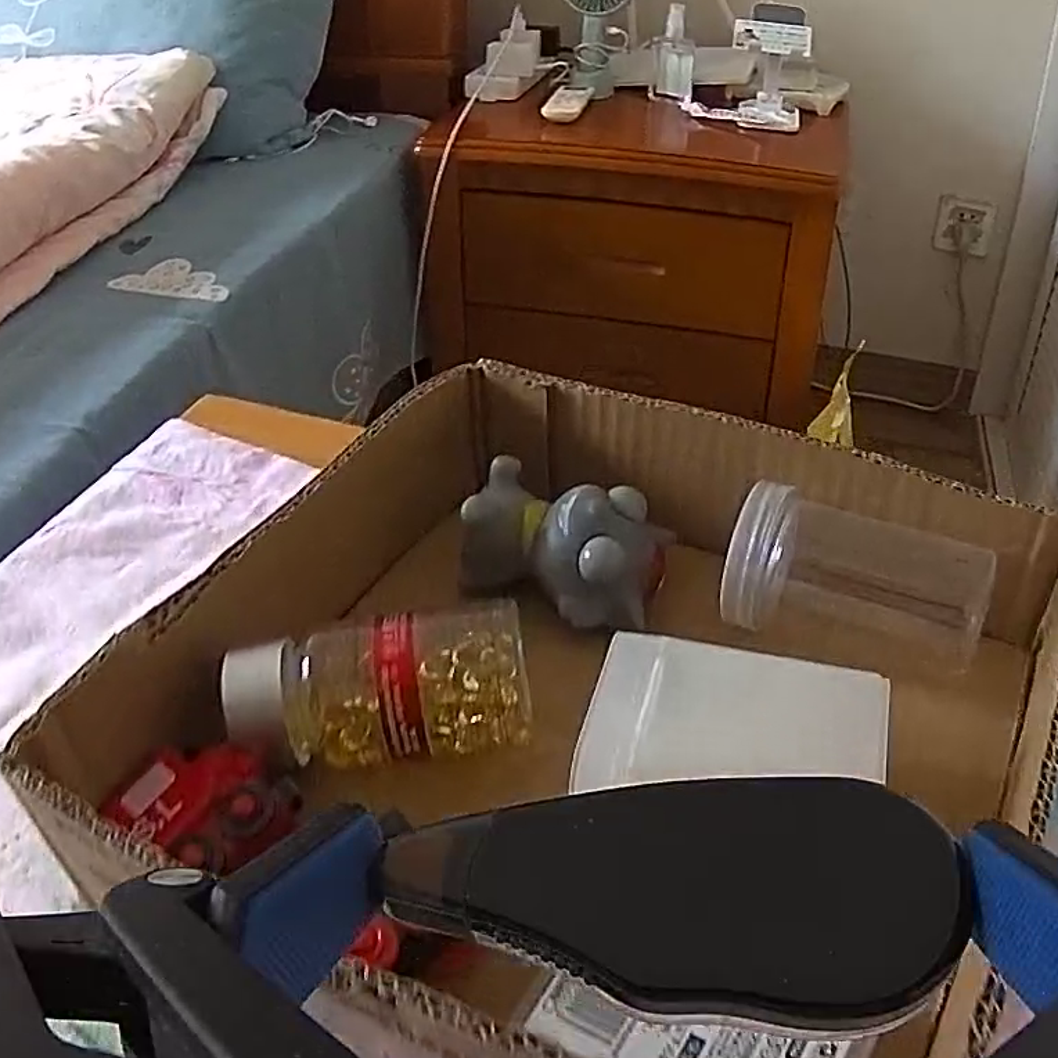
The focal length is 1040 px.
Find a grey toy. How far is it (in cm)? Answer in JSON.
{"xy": [587, 546], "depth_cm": 35.4}
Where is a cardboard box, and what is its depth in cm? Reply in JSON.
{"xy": [373, 533], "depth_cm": 37.5}
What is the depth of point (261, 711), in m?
0.283
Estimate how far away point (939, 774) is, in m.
0.330
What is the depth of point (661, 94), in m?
1.196
